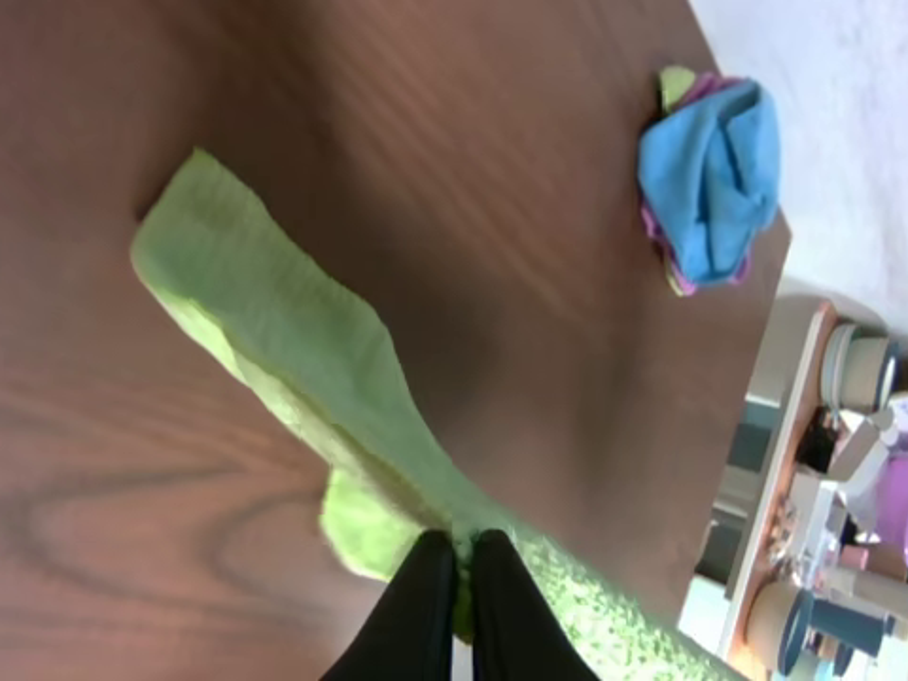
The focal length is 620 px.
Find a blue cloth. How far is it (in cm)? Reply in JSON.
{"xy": [710, 148], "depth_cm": 54.9}
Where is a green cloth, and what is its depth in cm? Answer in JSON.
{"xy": [286, 328], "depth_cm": 31.9}
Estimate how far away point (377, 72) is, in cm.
34.9
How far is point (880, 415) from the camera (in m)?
1.196
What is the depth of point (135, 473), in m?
0.291
